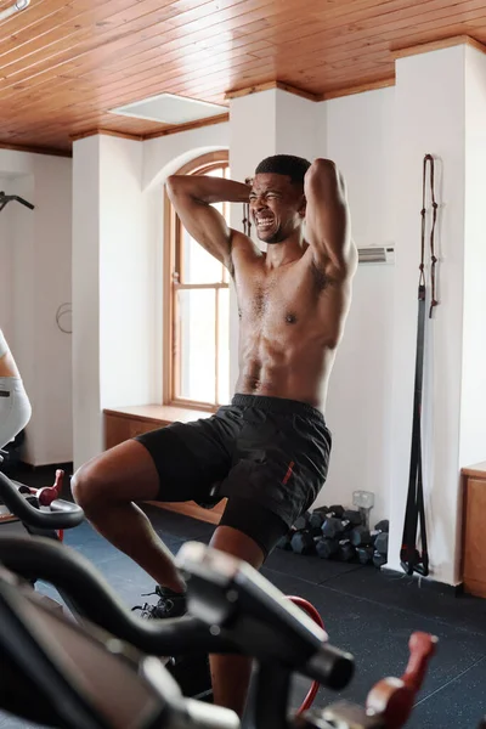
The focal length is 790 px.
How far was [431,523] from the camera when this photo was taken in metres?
3.89

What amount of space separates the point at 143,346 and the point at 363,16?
3278 millimetres

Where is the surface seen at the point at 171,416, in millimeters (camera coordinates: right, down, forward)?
(-501, 364, 5559)

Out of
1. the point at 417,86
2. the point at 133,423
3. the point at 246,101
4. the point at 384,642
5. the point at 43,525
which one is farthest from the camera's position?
the point at 133,423

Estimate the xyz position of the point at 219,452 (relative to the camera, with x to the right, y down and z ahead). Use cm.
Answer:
(-7, 26, 229)

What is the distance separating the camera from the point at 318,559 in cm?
443

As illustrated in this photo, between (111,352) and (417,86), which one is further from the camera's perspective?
(111,352)

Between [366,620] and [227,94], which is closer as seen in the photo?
[366,620]

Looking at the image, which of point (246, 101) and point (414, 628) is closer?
point (414, 628)

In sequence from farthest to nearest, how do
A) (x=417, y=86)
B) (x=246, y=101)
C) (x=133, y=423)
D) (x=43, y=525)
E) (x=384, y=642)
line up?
(x=133, y=423)
(x=246, y=101)
(x=417, y=86)
(x=384, y=642)
(x=43, y=525)

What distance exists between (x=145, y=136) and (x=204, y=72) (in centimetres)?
165

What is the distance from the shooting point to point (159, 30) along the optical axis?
3.83m

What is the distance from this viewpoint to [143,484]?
2150mm

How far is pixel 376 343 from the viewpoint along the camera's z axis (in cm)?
457

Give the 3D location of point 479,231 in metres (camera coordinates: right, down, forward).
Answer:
(1.16, -0.65, 3.86)

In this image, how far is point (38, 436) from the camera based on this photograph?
6.63 meters

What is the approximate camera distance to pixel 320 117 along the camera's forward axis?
4.79 metres

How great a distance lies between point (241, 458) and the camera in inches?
88.5

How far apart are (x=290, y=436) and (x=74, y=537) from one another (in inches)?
118

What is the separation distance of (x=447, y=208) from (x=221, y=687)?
2734 mm

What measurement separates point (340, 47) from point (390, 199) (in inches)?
35.6

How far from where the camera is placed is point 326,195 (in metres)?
2.23

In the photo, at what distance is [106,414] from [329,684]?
5.34 meters
